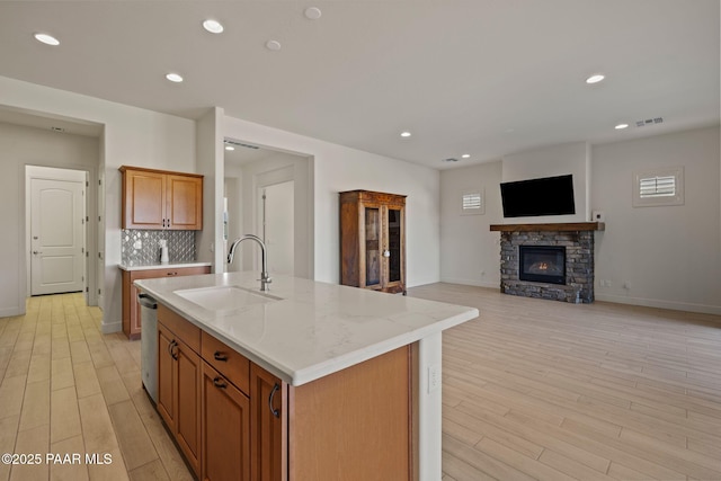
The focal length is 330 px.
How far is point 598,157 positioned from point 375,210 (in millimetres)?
4032

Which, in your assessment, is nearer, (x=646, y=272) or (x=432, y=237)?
(x=646, y=272)

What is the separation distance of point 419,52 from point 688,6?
1.86m

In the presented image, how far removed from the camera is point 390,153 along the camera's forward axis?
21.6 ft

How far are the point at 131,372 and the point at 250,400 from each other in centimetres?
244

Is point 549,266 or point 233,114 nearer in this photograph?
point 233,114

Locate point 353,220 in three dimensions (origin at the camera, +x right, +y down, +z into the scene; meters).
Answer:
(-0.12, -0.34, 5.68)

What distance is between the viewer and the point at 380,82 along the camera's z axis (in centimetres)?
348

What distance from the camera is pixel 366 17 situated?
95.4 inches

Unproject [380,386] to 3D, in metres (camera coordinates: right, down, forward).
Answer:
(0.07, 0.52, 1.20)

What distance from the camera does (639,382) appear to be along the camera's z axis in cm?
266

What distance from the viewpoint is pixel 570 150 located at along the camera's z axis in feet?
19.1

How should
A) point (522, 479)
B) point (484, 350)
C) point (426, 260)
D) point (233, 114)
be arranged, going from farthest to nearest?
point (426, 260) → point (233, 114) → point (484, 350) → point (522, 479)

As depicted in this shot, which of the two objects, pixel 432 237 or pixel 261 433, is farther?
pixel 432 237

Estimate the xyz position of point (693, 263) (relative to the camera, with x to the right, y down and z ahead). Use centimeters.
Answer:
(503, 34, 505)

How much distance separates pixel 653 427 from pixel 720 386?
1101 mm

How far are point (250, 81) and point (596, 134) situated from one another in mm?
5205

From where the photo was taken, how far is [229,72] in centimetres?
323

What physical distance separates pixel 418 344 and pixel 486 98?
3.52 meters

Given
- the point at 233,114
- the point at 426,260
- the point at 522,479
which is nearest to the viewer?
the point at 522,479

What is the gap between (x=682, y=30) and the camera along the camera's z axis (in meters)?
2.60

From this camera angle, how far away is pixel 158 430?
202cm

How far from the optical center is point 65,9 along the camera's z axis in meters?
2.34
